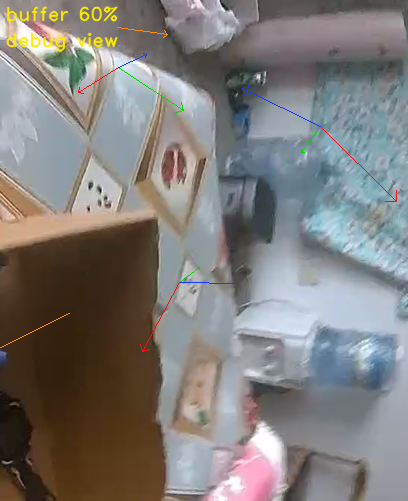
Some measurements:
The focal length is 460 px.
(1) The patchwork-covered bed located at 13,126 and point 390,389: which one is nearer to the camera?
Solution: the patchwork-covered bed located at 13,126
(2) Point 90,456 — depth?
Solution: 0.310 m
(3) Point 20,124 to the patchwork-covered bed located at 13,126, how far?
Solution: 0.007 m
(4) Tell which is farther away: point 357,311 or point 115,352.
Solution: point 357,311
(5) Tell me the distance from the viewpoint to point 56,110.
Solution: 0.340 m
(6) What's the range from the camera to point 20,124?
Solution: 0.305 m
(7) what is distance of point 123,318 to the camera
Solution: 0.283 m
